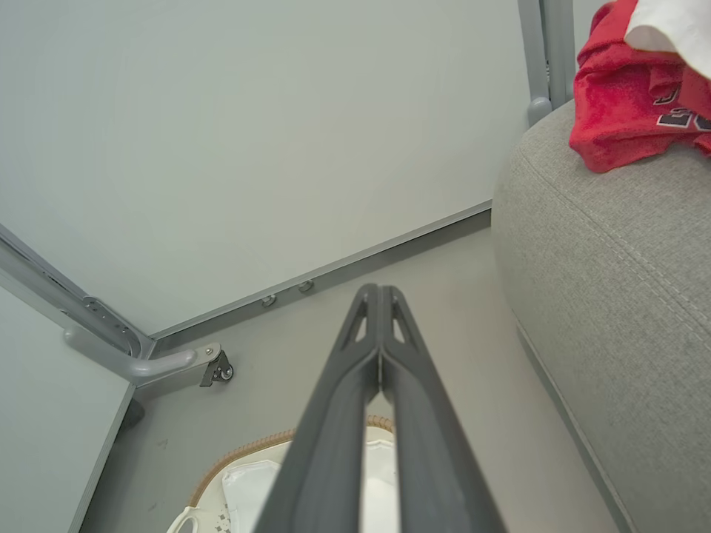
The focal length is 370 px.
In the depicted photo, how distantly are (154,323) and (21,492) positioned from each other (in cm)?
39.3

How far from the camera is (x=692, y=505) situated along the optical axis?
18.0cm

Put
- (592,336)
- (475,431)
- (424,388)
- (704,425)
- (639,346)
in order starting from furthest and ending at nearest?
(475,431)
(592,336)
(639,346)
(704,425)
(424,388)

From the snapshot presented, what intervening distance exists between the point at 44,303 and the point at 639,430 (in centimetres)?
87.2

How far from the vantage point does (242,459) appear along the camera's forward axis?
45.7 centimetres

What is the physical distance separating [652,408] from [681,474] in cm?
3.6

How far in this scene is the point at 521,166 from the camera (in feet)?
1.136

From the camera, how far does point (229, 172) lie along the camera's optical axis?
0.641m

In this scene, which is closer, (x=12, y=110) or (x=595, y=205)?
(x=595, y=205)

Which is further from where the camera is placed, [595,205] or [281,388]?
[281,388]

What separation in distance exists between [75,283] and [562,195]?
90.3 cm

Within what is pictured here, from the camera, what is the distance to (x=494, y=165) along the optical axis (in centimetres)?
66.6

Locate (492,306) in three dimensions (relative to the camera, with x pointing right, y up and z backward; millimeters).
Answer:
(238, -71, -623)

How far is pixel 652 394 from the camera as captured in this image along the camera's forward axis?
0.650ft

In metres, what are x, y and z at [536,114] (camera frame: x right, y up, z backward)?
(0.308, 0.258, -0.598)

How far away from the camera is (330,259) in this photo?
0.779 meters

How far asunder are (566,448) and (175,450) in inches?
26.93

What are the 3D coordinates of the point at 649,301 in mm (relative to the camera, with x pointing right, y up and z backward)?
(172, -21, -202)

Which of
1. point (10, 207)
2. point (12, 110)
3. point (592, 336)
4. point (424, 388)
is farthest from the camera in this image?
point (10, 207)

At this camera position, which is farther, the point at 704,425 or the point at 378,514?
the point at 378,514

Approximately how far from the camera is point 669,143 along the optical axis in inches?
8.96

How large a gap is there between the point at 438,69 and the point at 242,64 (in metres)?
0.300

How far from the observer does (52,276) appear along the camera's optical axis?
0.737m
